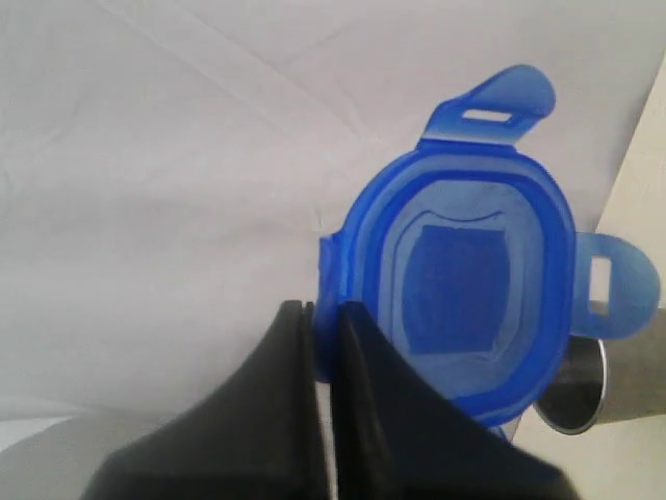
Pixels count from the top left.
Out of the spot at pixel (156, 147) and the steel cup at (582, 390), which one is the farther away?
Farther: the spot at pixel (156, 147)
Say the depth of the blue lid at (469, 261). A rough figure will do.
About 17 cm from the camera.
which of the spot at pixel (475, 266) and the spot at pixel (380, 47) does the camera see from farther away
The spot at pixel (380, 47).
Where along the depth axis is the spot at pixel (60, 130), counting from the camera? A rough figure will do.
About 38 cm.
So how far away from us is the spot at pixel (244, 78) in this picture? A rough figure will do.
About 38 cm from the camera.
